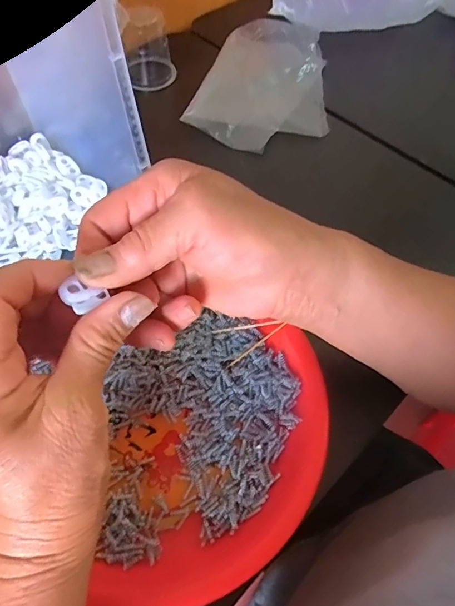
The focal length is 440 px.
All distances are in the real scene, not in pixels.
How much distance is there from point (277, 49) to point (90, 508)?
0.531 metres

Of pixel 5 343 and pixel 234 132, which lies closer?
pixel 5 343

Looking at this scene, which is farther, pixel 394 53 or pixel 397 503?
pixel 394 53

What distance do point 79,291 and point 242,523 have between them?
16.7 centimetres

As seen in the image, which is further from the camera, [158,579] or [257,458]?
[257,458]

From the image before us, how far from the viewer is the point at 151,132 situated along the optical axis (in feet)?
1.800

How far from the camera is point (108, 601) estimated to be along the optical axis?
23.1cm

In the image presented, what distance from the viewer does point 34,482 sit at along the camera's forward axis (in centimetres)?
17.0

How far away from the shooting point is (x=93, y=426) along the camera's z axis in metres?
0.180

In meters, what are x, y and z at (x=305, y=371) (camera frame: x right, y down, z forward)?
(0.054, 0.047, 0.302)

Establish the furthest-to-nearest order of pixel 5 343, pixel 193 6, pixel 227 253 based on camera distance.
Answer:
pixel 193 6 → pixel 227 253 → pixel 5 343

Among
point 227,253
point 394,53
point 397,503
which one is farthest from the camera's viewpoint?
point 394,53

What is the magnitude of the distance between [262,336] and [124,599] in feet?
0.595

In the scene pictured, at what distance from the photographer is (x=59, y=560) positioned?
0.182 meters

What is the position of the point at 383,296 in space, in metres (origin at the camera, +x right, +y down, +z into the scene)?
(0.088, -0.004, 0.246)

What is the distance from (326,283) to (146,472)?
16.5 cm

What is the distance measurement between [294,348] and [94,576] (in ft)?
0.603

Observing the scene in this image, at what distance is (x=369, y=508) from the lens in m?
0.381

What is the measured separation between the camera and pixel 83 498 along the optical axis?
0.185 m

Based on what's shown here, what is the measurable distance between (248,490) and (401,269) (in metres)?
0.163

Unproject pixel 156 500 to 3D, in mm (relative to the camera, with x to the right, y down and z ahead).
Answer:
(-44, 122, 270)

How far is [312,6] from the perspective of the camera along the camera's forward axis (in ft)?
1.748

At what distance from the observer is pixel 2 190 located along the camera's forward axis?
365 millimetres
